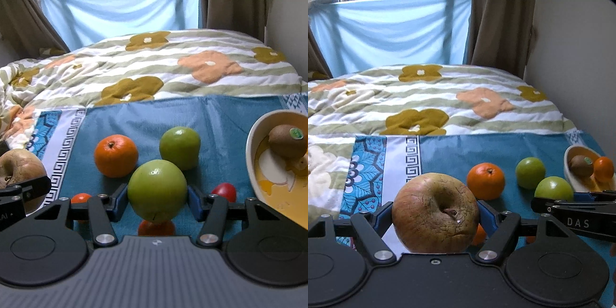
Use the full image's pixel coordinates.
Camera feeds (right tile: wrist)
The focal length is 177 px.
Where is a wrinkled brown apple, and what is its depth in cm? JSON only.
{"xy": [435, 213], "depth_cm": 11.5}
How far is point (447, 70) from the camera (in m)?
1.007
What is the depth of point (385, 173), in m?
0.282
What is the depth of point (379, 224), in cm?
10.7
